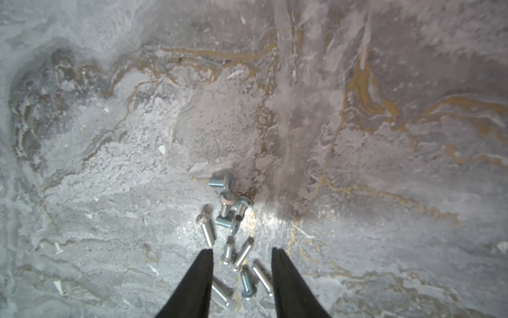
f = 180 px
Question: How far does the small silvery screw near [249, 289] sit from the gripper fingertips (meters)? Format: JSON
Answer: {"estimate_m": 0.058}

